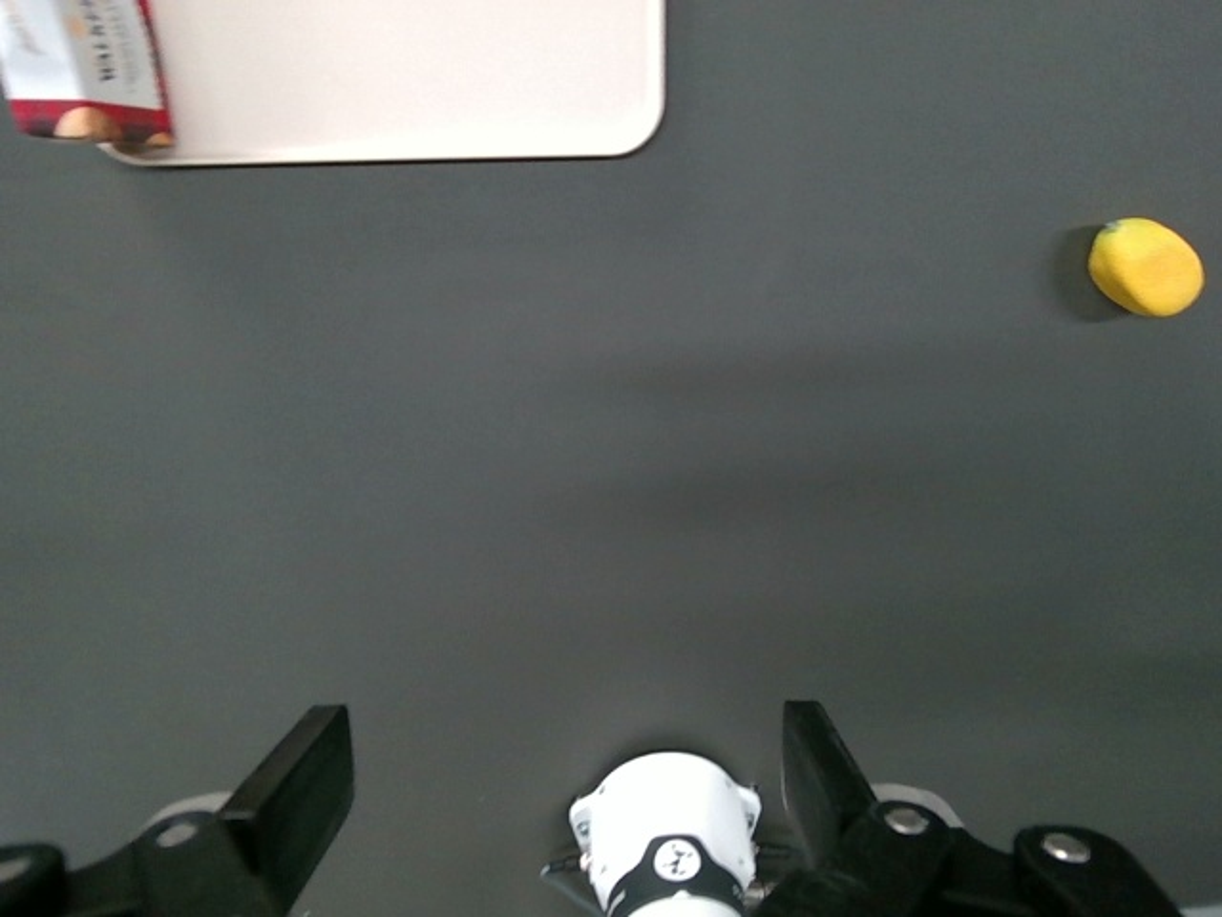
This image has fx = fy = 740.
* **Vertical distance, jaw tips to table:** 424 mm.
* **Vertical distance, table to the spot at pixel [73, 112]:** 77 mm.
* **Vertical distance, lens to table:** 554 mm.
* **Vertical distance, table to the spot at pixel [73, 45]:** 68 mm.
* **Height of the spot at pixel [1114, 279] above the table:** 18 mm.
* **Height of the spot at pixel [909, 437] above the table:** 0 mm.
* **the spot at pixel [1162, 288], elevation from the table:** 34 mm.
